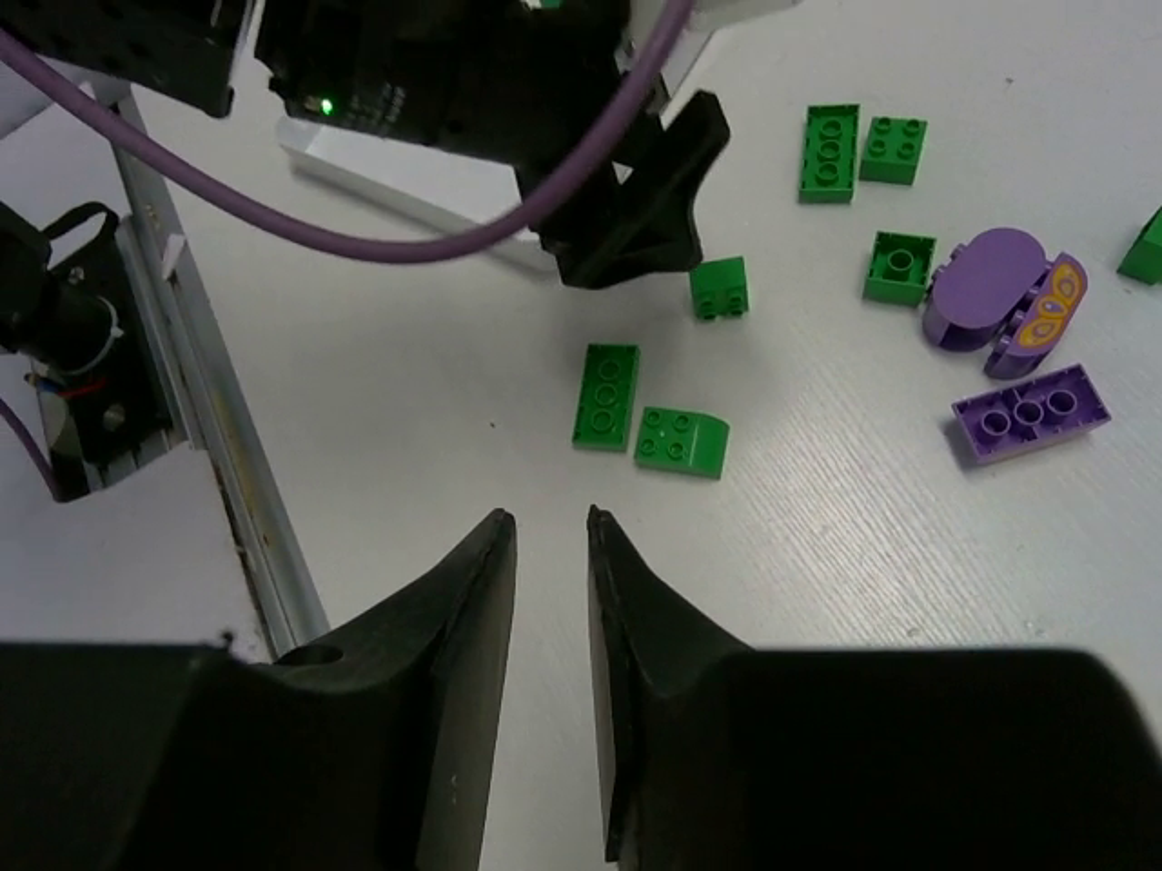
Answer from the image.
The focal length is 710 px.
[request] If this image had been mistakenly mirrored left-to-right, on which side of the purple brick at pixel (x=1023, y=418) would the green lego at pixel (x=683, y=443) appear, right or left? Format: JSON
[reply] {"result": "right"}
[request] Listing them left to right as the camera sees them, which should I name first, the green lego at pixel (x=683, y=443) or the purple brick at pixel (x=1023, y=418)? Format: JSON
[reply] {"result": "the green lego"}
